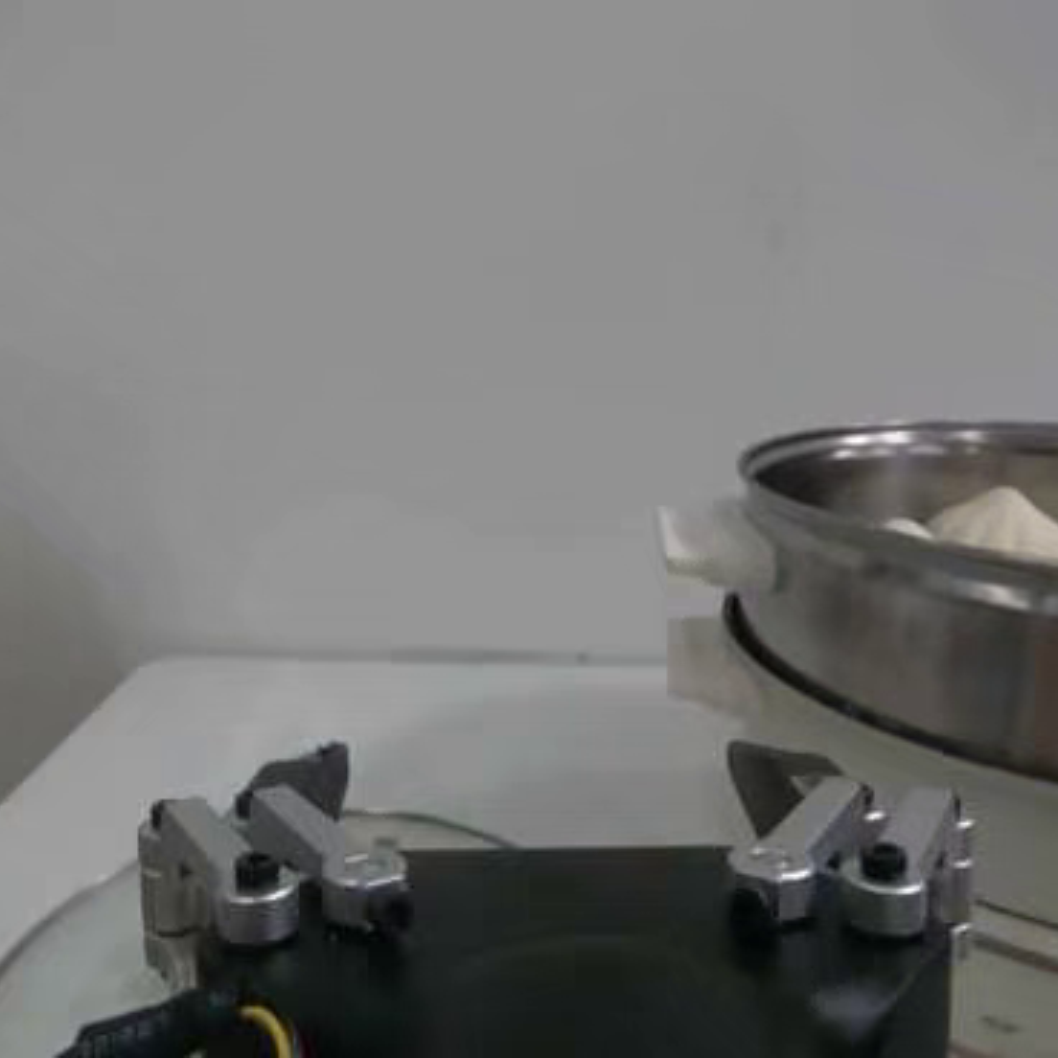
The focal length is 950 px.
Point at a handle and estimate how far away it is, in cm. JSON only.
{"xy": [717, 550], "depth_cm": 39.2}
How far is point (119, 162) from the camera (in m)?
0.68
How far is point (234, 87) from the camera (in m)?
0.66
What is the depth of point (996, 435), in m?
0.52
